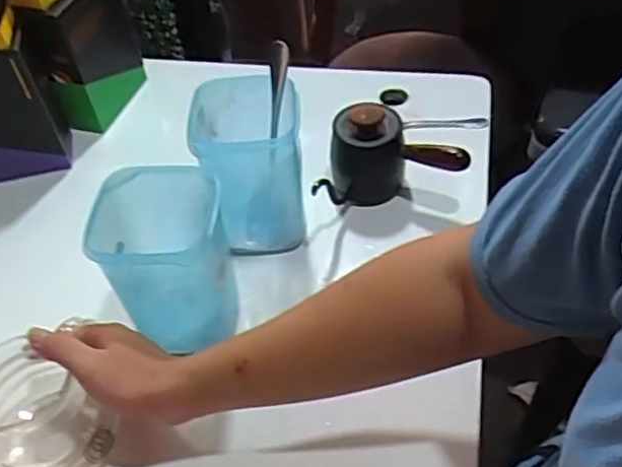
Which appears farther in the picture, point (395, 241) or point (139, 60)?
point (139, 60)

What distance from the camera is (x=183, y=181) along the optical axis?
559 millimetres

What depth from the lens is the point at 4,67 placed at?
2.176 feet

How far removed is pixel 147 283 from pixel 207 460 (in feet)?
0.492

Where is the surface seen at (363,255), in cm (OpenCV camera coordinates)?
(5.5, 2.3, 68.0)

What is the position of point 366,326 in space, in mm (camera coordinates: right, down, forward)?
(39, 66, 464)

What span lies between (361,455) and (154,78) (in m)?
0.568

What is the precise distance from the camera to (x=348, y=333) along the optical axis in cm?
46.7

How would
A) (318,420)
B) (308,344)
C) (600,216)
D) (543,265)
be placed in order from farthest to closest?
(318,420), (308,344), (543,265), (600,216)

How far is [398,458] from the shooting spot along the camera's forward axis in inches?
20.54

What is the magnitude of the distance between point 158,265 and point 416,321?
19.3 centimetres

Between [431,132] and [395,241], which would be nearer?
[395,241]

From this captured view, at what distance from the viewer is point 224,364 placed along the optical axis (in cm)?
47.4

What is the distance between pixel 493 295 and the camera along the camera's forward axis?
0.391 m

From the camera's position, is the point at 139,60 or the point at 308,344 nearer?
the point at 308,344

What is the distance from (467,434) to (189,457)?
225 mm

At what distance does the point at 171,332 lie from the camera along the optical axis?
57.1 cm

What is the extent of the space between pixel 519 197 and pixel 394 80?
1.648 ft

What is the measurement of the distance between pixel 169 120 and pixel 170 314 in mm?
399

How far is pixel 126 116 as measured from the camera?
82.5cm

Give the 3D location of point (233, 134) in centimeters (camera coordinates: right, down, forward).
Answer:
(-7.8, -10.0, 67.0)

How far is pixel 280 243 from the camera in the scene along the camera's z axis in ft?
2.193

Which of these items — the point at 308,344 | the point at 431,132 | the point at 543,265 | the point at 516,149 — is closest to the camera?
the point at 543,265
